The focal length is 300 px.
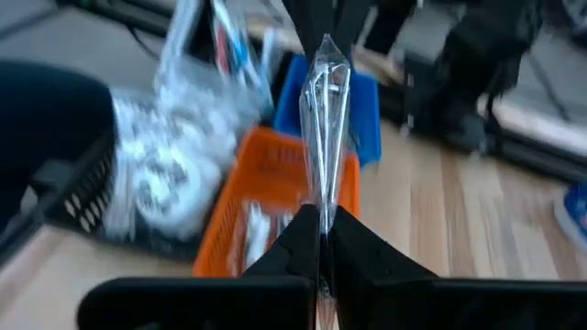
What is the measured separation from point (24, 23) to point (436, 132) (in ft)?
7.224

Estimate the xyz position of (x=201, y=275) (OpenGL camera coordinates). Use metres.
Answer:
(-0.059, -0.070, -0.190)

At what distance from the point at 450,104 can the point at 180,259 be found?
39.1 centimetres

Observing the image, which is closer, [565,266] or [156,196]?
[156,196]

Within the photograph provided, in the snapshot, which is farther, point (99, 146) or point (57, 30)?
point (57, 30)

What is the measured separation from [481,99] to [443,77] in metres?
0.058

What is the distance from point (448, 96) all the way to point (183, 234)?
381 mm

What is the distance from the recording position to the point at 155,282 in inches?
1.38

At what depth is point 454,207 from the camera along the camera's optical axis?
35.3 cm

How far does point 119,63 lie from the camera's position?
5.229 feet

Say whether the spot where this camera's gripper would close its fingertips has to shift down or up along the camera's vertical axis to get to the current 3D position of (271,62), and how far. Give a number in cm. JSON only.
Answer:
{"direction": "up", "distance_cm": 14.5}

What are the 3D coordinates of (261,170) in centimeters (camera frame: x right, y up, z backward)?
(-3.3, -0.5, -31.2)

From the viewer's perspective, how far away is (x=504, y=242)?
335mm

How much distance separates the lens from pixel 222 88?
10.89 inches

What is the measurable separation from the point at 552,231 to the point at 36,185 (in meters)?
0.558

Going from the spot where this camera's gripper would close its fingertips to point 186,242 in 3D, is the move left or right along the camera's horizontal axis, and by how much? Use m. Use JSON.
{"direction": "left", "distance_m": 0.093}

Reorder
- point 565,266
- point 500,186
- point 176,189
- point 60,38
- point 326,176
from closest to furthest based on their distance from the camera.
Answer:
point 326,176, point 176,189, point 565,266, point 500,186, point 60,38

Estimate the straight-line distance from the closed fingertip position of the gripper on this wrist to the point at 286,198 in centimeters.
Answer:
19.7

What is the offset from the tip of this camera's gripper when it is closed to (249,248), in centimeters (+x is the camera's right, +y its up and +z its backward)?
(-4.8, -5.4, -14.9)

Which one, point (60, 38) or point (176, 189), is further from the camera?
point (60, 38)

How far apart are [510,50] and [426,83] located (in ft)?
0.435

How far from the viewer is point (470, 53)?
35.6 centimetres

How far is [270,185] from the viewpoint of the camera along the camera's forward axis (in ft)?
1.017

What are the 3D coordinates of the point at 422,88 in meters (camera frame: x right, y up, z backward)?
(0.197, 0.118, -0.452)

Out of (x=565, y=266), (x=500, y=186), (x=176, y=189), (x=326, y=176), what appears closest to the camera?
(x=326, y=176)

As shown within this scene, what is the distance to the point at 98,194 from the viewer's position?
23.9 centimetres

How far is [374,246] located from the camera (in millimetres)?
73
